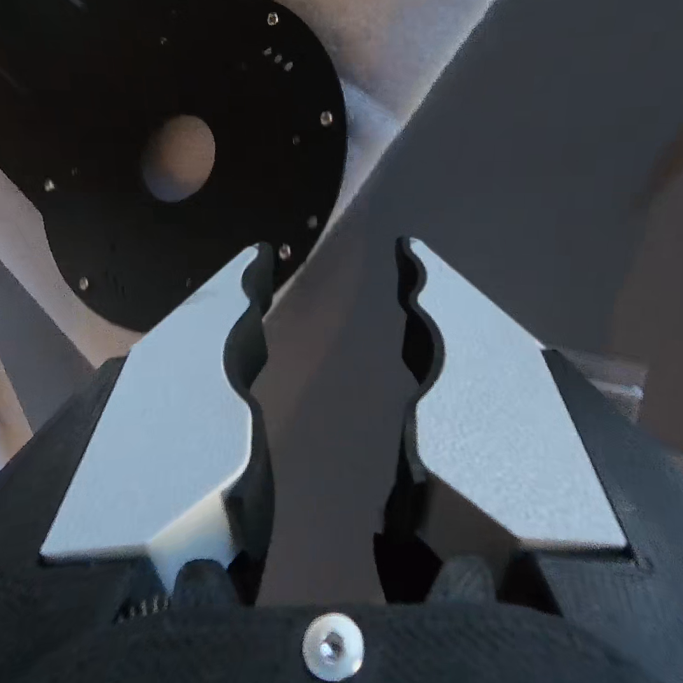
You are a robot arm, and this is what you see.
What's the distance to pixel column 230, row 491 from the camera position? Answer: Close to 2.8 inches.
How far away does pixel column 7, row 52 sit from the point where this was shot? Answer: Approximately 10.7 inches.
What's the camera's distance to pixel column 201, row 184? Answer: 8.8 inches or so.
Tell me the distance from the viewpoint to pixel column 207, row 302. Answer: The camera is 4.2 inches from pixel column 207, row 302.
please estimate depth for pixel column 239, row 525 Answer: The depth is 3.0 inches.
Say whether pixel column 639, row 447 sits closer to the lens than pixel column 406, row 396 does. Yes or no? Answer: Yes.
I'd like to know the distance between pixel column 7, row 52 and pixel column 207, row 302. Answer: Roughly 10.8 inches in a straight line.
